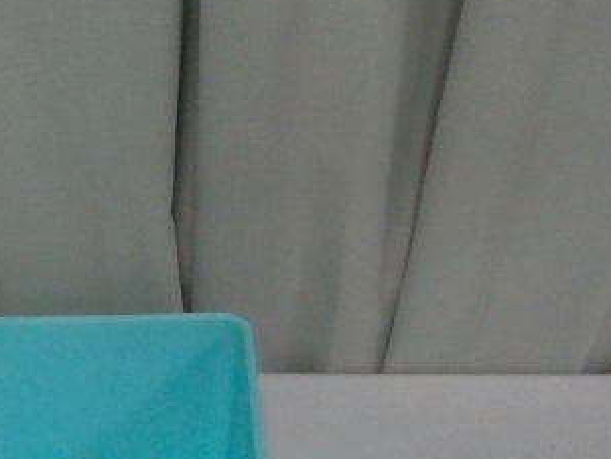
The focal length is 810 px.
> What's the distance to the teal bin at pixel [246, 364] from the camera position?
0.358 m
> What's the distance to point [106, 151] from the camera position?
0.411 m
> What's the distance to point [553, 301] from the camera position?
0.501 m
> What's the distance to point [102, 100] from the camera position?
0.396 m
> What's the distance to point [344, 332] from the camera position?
0.506 m
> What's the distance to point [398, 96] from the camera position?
0.431 m
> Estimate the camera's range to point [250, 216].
0.452 m
